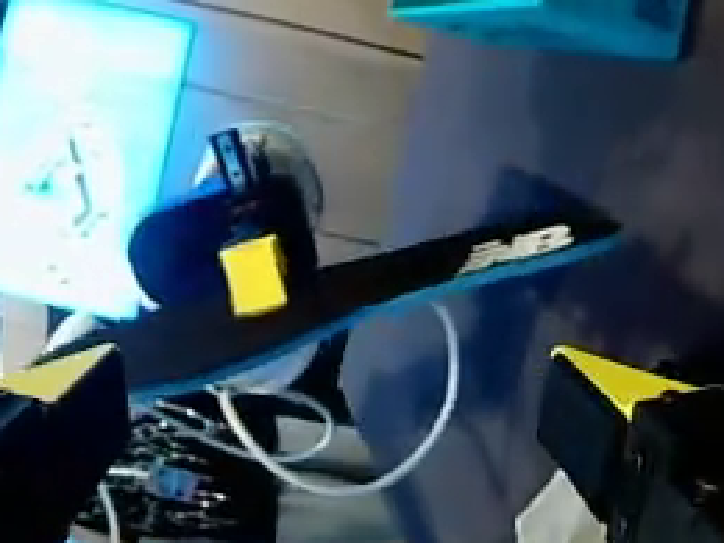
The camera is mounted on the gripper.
(1) From the camera, how far is point 335,307? Round it.
Solution: 23 centimetres
(2) Of point 302,285 and point 129,84, which one is farther from the camera?
Solution: point 129,84
(3) Find the real distance, not the image one, between point 602,396 and point 302,285. Round it.
Solution: 17 centimetres
(4) how far away is point 65,9 from the camera in this shot
Round it.
Solution: 155 centimetres
(5) What distance is point 602,396 from the camera at? Round it.
Solution: 10 centimetres
(6) how far away is point 62,12 from the camera in this shot
Round it.
Solution: 155 centimetres
(7) Can you measure point 65,9 to point 474,93? Round it.
Solution: 148 centimetres
(8) Measure point 129,84 to point 335,307, straight line. Round it.
Solution: 174 centimetres
